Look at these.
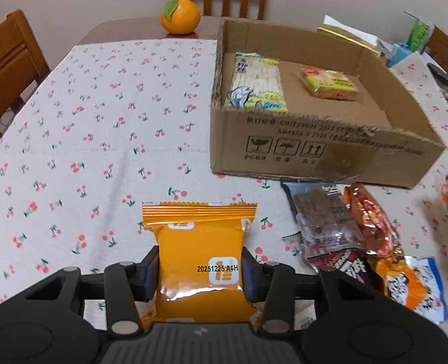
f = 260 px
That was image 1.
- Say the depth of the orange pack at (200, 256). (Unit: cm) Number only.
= 13.6
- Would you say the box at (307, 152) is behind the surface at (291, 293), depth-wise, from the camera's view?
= yes
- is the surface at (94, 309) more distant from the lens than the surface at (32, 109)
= no
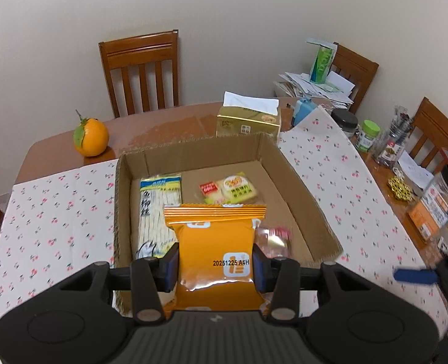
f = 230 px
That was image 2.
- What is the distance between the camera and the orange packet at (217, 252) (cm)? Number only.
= 13.5
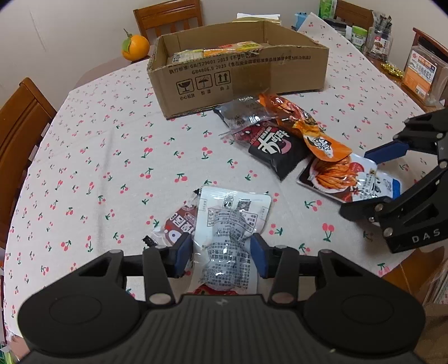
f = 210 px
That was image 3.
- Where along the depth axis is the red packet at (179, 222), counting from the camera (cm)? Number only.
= 17.7
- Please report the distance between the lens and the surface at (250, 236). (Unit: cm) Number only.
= 15.5
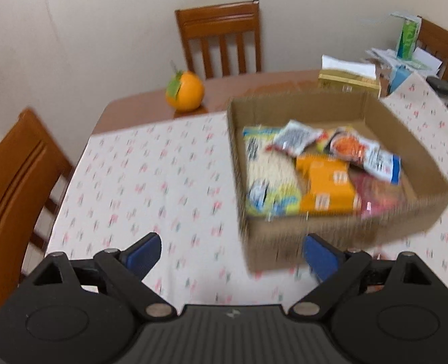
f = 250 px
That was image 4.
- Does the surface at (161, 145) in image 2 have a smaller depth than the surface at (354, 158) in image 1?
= no
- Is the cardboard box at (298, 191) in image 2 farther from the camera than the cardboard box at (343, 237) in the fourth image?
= yes
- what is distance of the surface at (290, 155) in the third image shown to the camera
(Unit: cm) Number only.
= 19.7
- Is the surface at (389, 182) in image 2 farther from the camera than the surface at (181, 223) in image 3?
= yes
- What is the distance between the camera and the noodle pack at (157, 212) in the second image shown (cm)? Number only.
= 31.3
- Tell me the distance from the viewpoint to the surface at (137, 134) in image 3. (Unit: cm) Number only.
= 26.6
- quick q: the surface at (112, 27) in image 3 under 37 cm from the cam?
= no
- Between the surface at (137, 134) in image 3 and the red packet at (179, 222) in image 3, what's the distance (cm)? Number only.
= 15.9
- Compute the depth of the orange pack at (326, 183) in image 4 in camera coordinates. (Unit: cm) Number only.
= 26.4
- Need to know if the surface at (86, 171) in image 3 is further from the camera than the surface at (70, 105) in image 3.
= no
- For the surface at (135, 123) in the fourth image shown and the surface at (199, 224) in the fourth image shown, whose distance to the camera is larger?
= surface at (135, 123) in the fourth image shown
